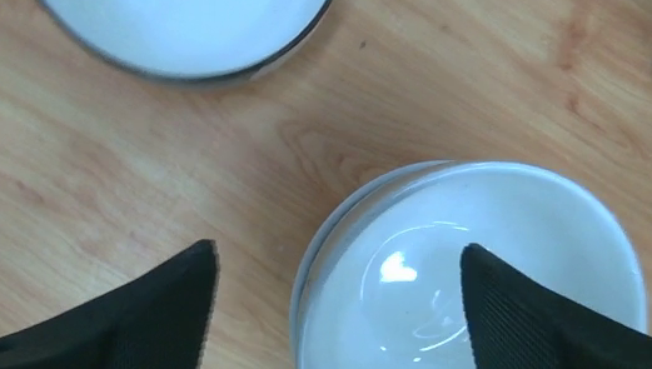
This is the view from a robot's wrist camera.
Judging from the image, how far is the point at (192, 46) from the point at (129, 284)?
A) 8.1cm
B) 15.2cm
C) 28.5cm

B

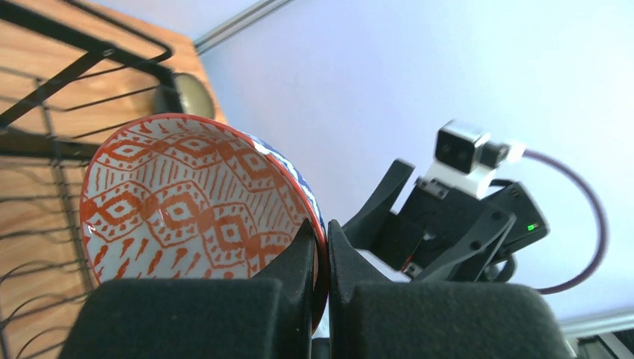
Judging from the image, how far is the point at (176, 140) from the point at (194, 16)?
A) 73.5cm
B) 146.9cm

A

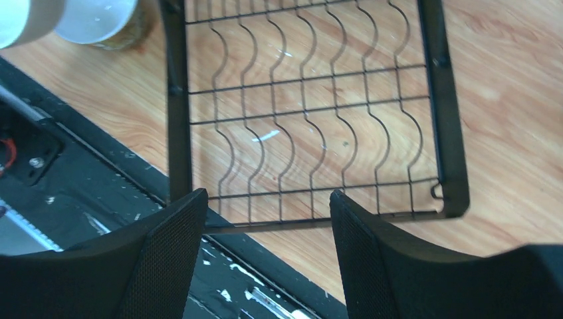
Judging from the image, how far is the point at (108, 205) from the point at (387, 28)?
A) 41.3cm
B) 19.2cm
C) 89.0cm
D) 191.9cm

A

